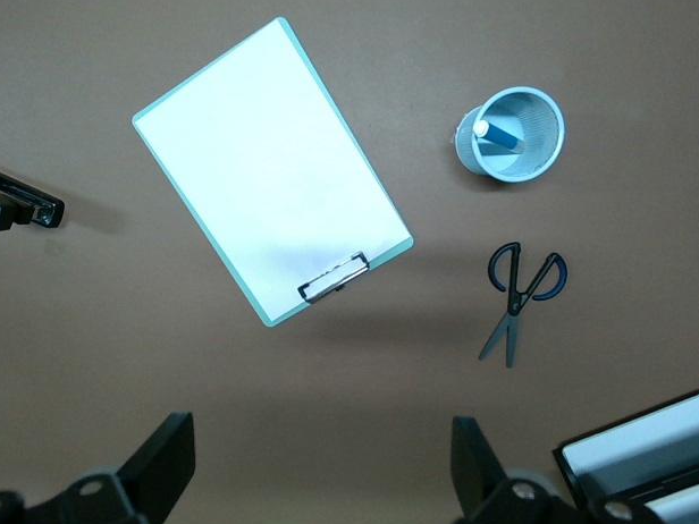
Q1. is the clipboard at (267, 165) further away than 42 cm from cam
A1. yes

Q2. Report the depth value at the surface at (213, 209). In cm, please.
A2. It's 55.1 cm away.

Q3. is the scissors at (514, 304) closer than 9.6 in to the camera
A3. no

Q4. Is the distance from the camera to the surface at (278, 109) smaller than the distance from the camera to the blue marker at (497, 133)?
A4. no

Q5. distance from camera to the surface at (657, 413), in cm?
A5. About 55.1 cm.

